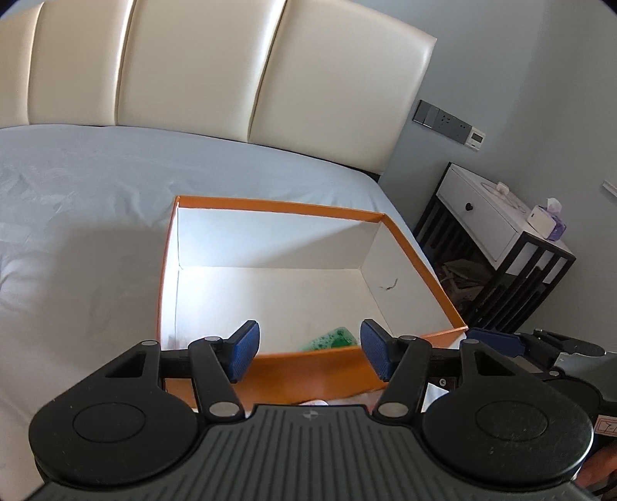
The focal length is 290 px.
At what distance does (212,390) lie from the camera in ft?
0.22

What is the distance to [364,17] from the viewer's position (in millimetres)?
591

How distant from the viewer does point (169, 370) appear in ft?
0.28

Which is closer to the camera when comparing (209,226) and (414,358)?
(414,358)

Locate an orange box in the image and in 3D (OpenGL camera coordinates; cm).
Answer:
(278, 204), at (-3.9, 6.7, -35.6)

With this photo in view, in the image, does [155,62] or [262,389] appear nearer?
[262,389]

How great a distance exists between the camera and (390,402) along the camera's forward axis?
0.06 meters

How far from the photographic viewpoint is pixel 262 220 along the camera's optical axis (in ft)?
1.20

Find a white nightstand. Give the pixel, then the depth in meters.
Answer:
(486, 219), 0.768 meters

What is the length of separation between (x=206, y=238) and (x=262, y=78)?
605 mm

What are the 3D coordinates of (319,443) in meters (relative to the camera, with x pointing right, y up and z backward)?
(0.002, -0.038, -0.050)

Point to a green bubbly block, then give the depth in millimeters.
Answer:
(331, 338), 304 millimeters

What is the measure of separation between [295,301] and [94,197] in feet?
1.45

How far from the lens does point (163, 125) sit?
29.37 inches

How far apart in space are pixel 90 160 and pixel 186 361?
2.404 feet

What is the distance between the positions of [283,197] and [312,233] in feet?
0.78

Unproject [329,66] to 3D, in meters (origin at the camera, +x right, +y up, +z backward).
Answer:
(0.058, 0.543, -0.688)

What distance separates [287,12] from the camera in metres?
0.58

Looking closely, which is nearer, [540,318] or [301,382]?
[301,382]

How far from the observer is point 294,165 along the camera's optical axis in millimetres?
778

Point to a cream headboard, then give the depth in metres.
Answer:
(192, 77), 0.667 metres
